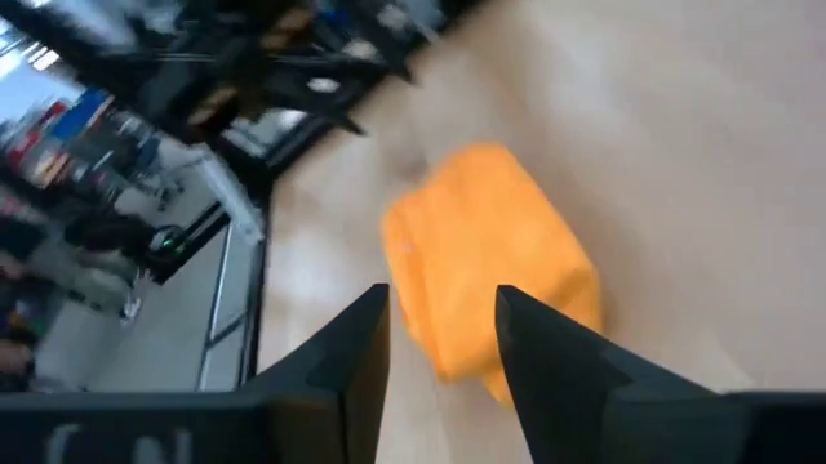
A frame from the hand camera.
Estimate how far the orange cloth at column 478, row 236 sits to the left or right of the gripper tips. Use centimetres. right by 2.7 cm
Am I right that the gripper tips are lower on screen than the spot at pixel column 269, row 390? no
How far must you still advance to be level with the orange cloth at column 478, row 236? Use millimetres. ~141 mm
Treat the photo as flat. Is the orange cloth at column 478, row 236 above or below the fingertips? above
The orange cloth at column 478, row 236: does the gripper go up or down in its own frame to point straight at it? down
